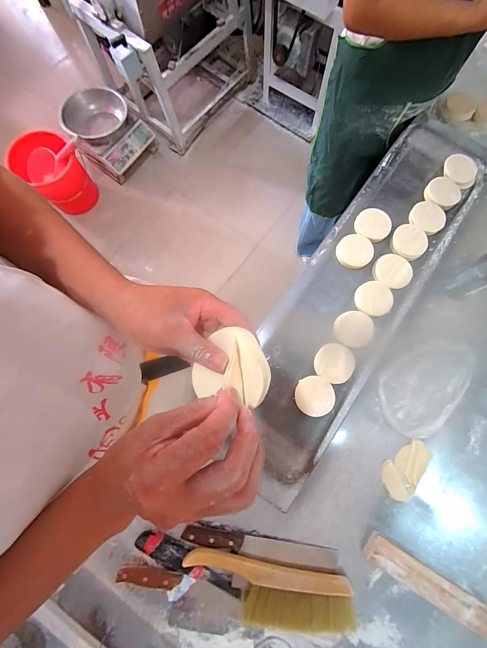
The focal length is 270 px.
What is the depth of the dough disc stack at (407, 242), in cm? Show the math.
Edge pixels: (390, 242), (428, 242)
Physical span across the view: about 9.4 cm
Span in pixels = 428 - 390 = 38 px
Depth = focal length * physical span / span in pixels = 270 * 9.4 / 38 = 66.8 cm
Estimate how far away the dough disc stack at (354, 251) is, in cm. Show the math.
Edge pixels: (335, 252), (374, 252)
Physical span across the view: about 9.7 cm
Span in pixels = 374 - 335 = 39 px
Depth = focal length * physical span / span in pixels = 270 * 9.7 / 39 = 67.2 cm
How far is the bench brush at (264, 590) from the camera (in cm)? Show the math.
Edge pixels: (182, 566), (352, 602)
Physical span across the view: about 34.6 cm
Span in pixels = sqrt((352 - 182)^2 + (602 - 566)^2) = 174 px
Depth = focal length * physical span / span in pixels = 270 * 34.6 / 174 = 53.7 cm
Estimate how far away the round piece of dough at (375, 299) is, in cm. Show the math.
Edge pixels: (353, 298), (393, 298)
Physical span across the view: about 9.5 cm
Span in pixels = 393 - 353 = 40 px
Depth = focal length * physical span / span in pixels = 270 * 9.5 / 40 = 64.1 cm
